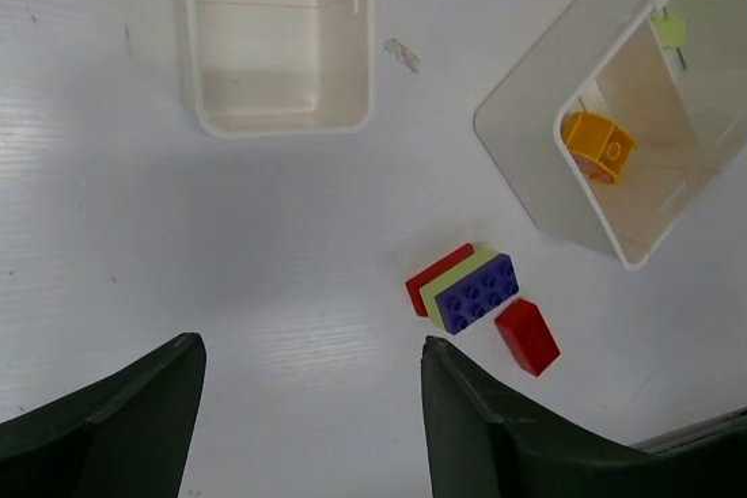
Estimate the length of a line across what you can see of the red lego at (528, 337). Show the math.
True size ≈ 3.8 cm
Opposite edges: (509, 347), (548, 327)
Size in pixels = √((548 − 509)² + (347 − 327)²) = 44 px
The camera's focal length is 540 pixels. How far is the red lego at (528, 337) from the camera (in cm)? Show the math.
Distance = focal length × true size / size in pixels = 540 × 3.8 / 44 = 46.6 cm
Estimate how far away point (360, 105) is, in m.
0.300
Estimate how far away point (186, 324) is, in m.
0.344
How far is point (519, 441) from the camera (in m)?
0.074
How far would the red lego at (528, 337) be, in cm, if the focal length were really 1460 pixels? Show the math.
Distance = focal length × true size / size in pixels = 1460 × 3.8 / 44 = 126.1 cm
